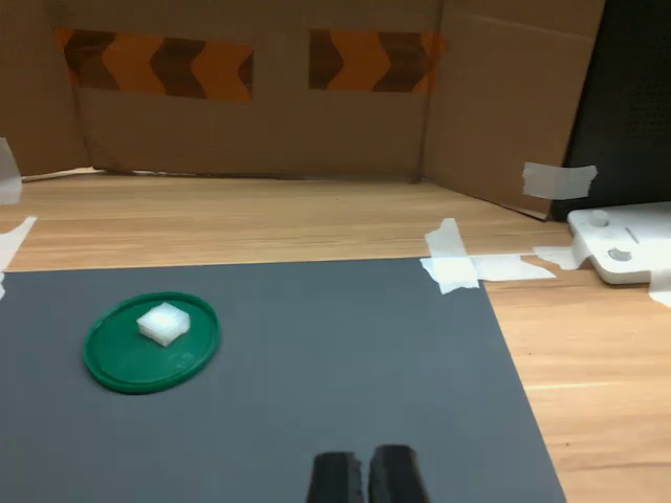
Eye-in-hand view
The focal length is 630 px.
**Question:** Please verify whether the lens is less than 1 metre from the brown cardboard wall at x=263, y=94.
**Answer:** Yes.

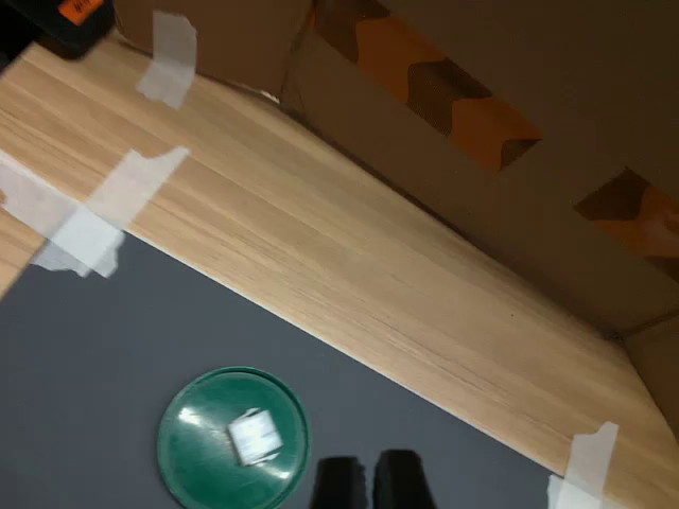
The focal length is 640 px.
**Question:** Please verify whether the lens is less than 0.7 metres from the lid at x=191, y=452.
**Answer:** Yes.

